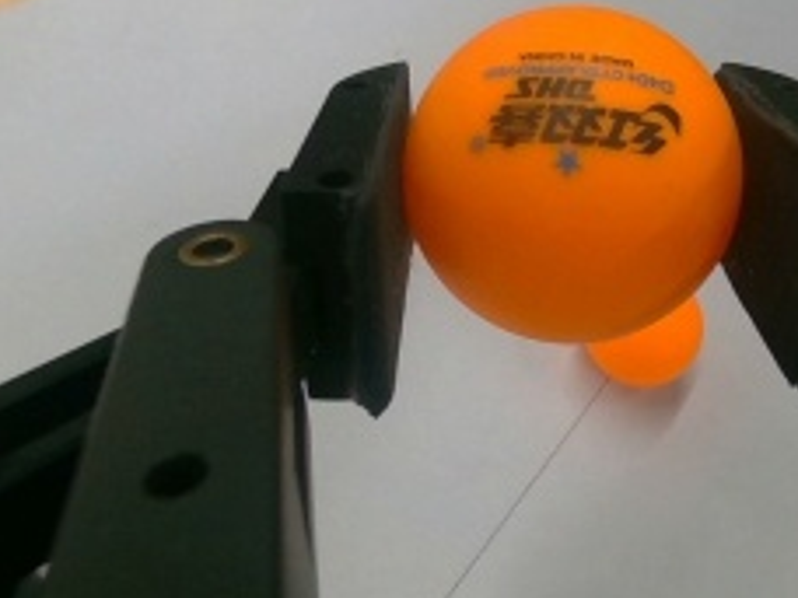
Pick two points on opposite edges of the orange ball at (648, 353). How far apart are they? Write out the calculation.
Actual size ≈ 3.4 cm
Endpoints: (604, 373), (701, 331)
Size in the image = √((701 - 604)² + (373 - 331)²) = 106 px
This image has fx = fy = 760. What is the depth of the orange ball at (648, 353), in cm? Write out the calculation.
Depth = focal length × actual size / size in the image = 760 × 3.4 / 106 = 24.4 cm
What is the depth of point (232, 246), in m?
0.076
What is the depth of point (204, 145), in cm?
30.0
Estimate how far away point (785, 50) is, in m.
0.402
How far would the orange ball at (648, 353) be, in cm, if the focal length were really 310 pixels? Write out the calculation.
Depth = focal length × actual size / size in the image = 310 × 3.4 / 106 = 9.9 cm
